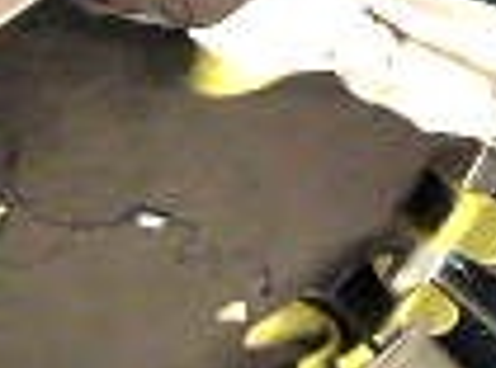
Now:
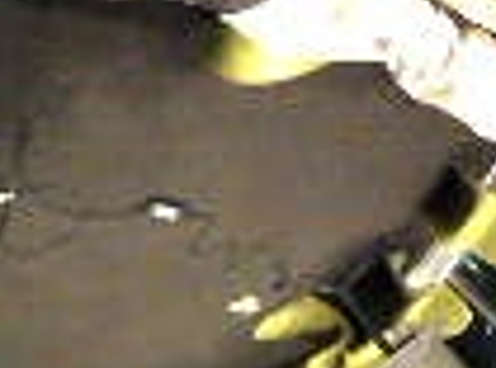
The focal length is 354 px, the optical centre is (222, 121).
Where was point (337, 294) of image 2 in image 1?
[324, 298]
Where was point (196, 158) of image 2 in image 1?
[179, 167]
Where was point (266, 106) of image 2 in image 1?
[245, 116]
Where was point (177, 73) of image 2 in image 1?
[157, 87]
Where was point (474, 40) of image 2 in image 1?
[410, 48]
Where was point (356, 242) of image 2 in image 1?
[340, 247]
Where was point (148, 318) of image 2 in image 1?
[140, 327]
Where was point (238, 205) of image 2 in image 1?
[222, 212]
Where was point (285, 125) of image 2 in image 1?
[263, 133]
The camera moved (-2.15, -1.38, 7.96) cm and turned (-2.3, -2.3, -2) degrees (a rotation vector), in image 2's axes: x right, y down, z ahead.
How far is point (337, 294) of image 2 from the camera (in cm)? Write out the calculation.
In image 1: (324, 298)
Lens distortion: too large to triangulate
Depth ≈ 236.8 cm
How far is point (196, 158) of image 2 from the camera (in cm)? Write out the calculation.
In image 1: (179, 167)
Lens distortion: small
Corrected for the turn = (179, 167) rotated by (2.3, 2.3, 2) degrees = (192, 151)
Parallax in y = 151 - 158 = -7 px, too small to triangulate
Depth ≈ 126.0 cm
